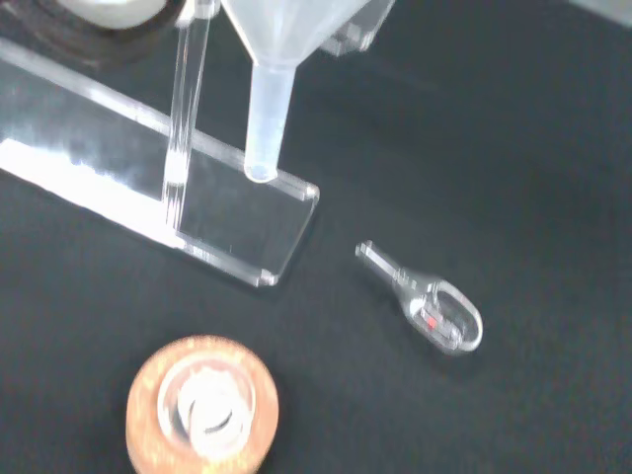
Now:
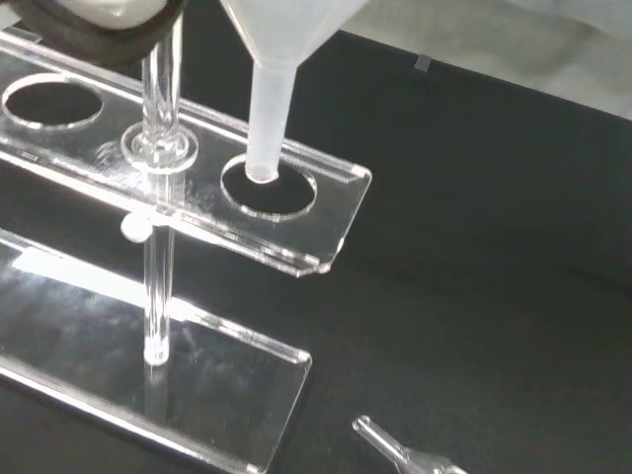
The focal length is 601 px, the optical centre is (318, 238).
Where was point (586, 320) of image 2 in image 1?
[570, 190]
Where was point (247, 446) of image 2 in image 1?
[261, 258]
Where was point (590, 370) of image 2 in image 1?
[570, 230]
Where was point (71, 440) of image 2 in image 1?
[99, 236]
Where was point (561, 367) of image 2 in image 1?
[544, 226]
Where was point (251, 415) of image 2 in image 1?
[263, 234]
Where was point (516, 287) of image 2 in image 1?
[510, 157]
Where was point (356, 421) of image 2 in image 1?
[360, 245]
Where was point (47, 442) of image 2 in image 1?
[77, 236]
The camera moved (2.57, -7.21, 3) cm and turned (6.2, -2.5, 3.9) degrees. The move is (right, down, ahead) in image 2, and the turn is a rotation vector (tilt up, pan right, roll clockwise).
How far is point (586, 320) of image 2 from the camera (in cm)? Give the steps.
Match in image 1: (570, 190)
Lens distortion: small
Without the rotation = (570, 190) rotated by (-6.2, 2.5, -3.9) degrees = (599, 237)
Shift in y = 237 − 320 = -83 px
Pixels from centre = 237 − 238 = -1 px
Depth = (focal length × move down − pixels from centre × move ahead) ÷ shift = (601 × (-7.21) − (-1) × 3) ÷ (-83) = (-4333.21 − (-3)) ÷ (-83) = -4330.21 ÷ (-83) = 52.2 cm
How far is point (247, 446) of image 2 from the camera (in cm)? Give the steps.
Match in image 1: (261, 258)
Lens distortion: small
Without the rotation = (261, 258) rotated by (-6.2, 2.5, -3.9) degrees = (291, 326)
Shift in y = 326 − 446 = -120 px
Pixels from centre = 326 − 238 = 88 px
Depth = (focal length × move down − pixels from centre × move ahead) ÷ shift = (601 × (-7.21) − 88 × 3) ÷ (-120) = (-4333.21 − 264) ÷ (-120) = -4597.21 ÷ (-120) = 38.3 cm
